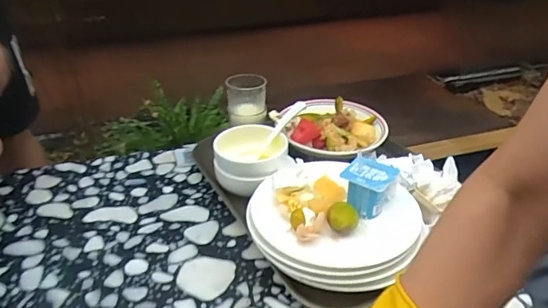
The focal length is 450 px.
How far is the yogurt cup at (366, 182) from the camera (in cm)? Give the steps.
Edges: (394, 167), (361, 218)
Actual span ≈ 8.2 cm
Span in the image = √((394 − 361)² + (218 − 167)²) = 61 px
Depth = focal length × actual span ÷ span in the image = 450 × 8.2 ÷ 61 = 60.5 cm
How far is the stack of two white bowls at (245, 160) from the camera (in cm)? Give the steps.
Edges: (213, 153), (288, 153)
Actual span ≈ 12.1 cm
Span in the image = 288 − 213 = 75 px
Depth = focal length × actual span ÷ span in the image = 450 × 12.1 ÷ 75 = 72.6 cm
